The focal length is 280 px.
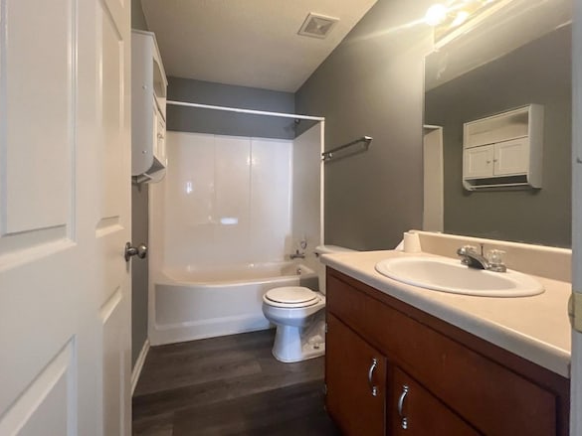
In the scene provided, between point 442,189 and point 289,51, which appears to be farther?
point 289,51

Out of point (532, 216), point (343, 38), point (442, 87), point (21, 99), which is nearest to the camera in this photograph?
point (21, 99)

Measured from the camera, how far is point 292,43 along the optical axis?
2237mm

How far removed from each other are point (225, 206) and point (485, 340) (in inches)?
110

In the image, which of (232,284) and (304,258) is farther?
(304,258)

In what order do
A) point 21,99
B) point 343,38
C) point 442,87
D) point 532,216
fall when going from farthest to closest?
point 343,38, point 442,87, point 532,216, point 21,99

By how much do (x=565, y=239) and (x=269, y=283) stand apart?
199cm

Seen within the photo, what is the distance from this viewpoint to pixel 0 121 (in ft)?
1.17

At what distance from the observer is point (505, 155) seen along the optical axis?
105 centimetres

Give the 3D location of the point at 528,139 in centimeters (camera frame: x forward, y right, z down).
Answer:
(96, 84, -28)

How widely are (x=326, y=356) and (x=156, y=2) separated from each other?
2.34 meters

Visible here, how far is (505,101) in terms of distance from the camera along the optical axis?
1042mm

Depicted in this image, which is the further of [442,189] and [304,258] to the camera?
[304,258]

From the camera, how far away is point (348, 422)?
1135 mm

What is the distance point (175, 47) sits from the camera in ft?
7.65

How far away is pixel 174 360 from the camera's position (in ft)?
6.56

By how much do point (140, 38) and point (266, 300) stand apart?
1665 mm

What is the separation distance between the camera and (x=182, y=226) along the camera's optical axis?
2.96m

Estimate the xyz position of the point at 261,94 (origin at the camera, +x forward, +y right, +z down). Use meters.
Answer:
(3.13, -0.32, -1.37)

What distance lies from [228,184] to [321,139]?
117cm

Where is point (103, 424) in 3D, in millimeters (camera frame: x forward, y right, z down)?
(744, -480, 533)

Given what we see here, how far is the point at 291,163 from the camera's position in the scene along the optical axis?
3.28 m

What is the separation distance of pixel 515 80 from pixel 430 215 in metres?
0.65
